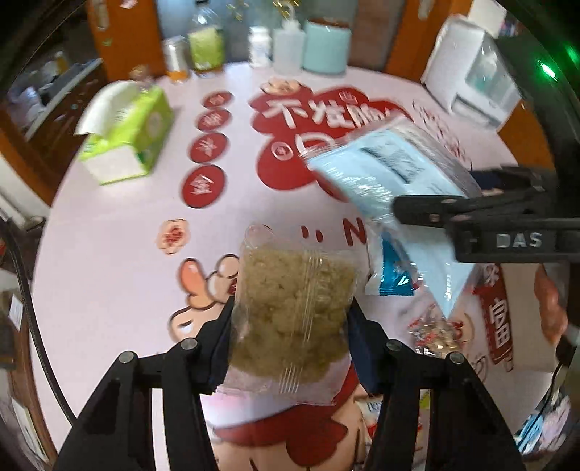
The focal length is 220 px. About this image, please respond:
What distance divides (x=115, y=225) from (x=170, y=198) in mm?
80

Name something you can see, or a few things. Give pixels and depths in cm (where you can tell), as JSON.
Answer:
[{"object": "green tissue box", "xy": [127, 138], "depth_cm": 18.3}, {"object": "light-blue canister", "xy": [326, 46]}, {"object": "round table", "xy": [108, 236], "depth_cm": 20.1}, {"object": "white appliance", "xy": [471, 72]}]

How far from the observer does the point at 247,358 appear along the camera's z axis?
96 mm

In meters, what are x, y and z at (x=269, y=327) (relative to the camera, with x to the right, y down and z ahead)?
(-0.008, 0.037, 0.097)

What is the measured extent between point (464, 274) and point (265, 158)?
24.0cm

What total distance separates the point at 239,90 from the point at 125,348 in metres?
0.428

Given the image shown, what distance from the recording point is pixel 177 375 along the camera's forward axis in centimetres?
5.8

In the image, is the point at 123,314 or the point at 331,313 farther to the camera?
the point at 123,314

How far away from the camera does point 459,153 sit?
31.7 centimetres

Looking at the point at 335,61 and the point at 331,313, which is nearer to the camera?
the point at 331,313

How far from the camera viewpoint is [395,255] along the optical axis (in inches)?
7.64

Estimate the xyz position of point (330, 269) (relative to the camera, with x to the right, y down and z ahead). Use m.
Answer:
(0.019, 0.011, 0.101)

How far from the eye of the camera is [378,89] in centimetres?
37.9

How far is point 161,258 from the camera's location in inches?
7.78

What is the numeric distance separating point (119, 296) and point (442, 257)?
0.282 metres

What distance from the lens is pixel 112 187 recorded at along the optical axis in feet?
0.751

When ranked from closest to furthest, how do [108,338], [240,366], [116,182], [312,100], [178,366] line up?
[178,366] < [240,366] < [108,338] < [116,182] < [312,100]

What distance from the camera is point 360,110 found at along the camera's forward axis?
1.067 ft
